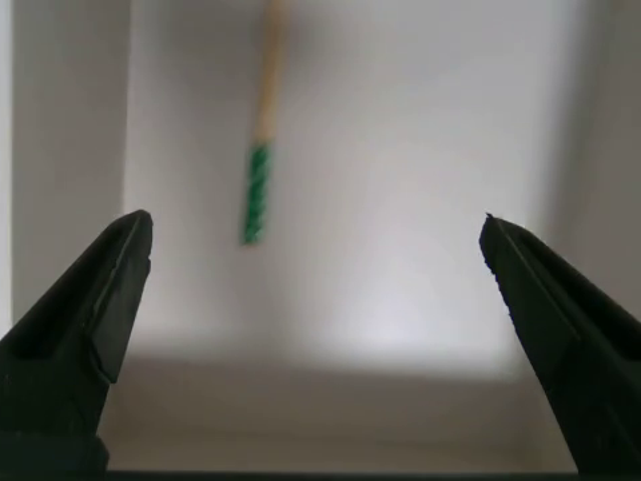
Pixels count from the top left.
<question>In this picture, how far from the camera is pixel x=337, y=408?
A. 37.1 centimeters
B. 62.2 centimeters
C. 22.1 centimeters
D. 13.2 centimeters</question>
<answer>A.</answer>
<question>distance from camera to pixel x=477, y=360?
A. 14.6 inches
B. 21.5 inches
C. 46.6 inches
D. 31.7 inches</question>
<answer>A.</answer>
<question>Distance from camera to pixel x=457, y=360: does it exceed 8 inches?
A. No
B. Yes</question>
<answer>B.</answer>
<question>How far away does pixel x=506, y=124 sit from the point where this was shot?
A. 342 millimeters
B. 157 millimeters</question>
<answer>A.</answer>
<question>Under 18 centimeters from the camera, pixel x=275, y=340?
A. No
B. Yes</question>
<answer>A.</answer>
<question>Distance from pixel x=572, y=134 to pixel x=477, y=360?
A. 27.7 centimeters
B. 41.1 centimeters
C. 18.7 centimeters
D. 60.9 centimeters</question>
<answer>C.</answer>
